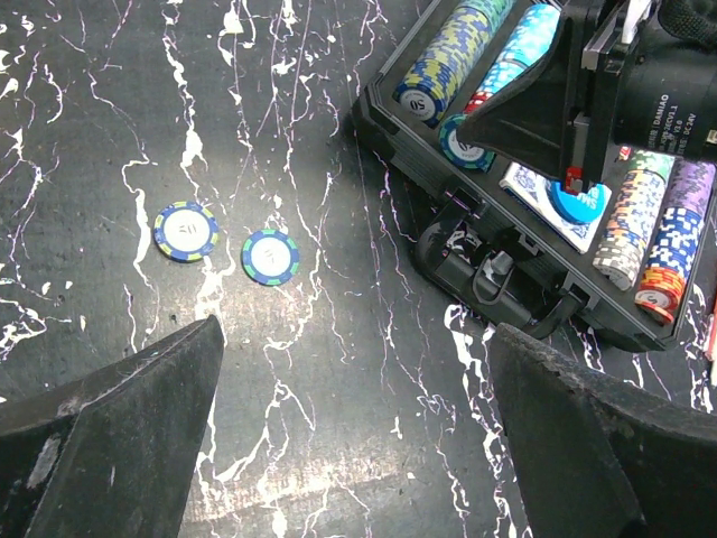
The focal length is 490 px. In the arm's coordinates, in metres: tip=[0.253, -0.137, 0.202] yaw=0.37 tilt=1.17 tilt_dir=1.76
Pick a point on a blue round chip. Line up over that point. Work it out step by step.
Blue round chip: pixel (271, 251)
Spot straight below the gripper: (241, 365)
Offset right in the picture ≈ 0.015 m
Offset up in the picture ≈ 0.079 m
Picture right, in the arm's axes = (cos(yaw), sin(yaw)) = (cos(0.37), sin(0.37)) = (0.932, 0.362)
Picture up, in the arm's axes = (-sin(yaw), cos(yaw)) = (-0.362, 0.932)
Move = offset right · picture right + offset up · picture up = 0.015 · (0.932, 0.362) + 0.079 · (-0.362, 0.932) = (-0.015, 0.079) m
Target = tip + move = (0.253, -0.137) + (-0.015, 0.079) = (0.238, -0.058) m
Length of the move = √((-0.015)² + 0.079²) = 0.080 m
Lined up before the move (within 0.02 m)? 0.080 ≥ 0.02, so no
